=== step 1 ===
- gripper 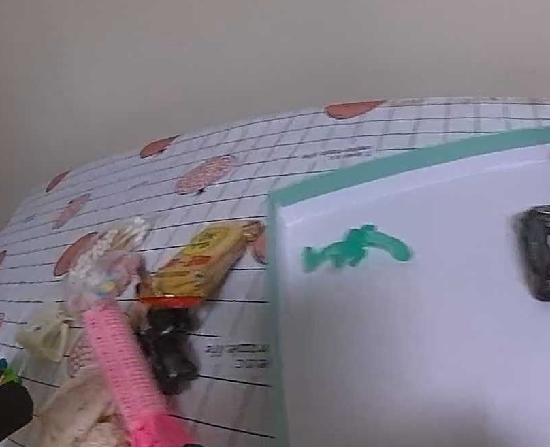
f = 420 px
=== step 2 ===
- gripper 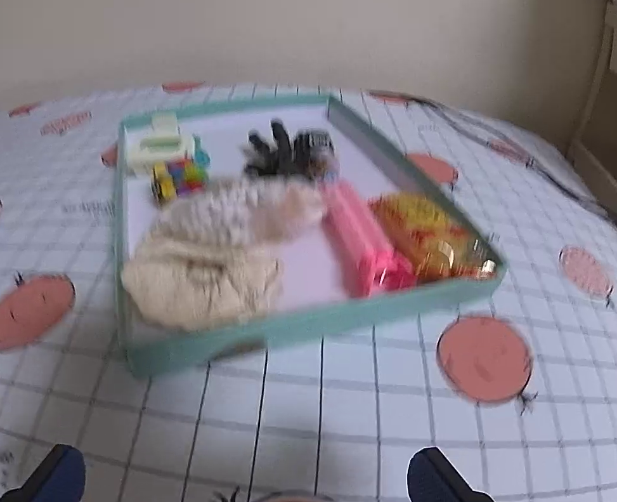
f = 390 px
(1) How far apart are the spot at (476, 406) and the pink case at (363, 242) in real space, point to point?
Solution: 114 millimeters
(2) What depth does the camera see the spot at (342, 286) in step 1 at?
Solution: 252 millimeters
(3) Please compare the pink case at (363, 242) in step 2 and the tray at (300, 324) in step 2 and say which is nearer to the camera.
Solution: the tray
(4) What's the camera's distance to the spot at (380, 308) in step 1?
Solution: 228 millimeters
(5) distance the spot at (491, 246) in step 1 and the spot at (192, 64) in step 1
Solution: 480 millimeters
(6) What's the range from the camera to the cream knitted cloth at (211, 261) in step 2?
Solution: 206 millimeters
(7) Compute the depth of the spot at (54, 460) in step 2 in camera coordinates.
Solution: 73 millimeters
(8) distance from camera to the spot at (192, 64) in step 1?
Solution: 561 millimeters
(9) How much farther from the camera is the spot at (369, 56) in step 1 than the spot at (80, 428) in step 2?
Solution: 309 millimeters
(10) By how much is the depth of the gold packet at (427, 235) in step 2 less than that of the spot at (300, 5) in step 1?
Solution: 234 millimeters
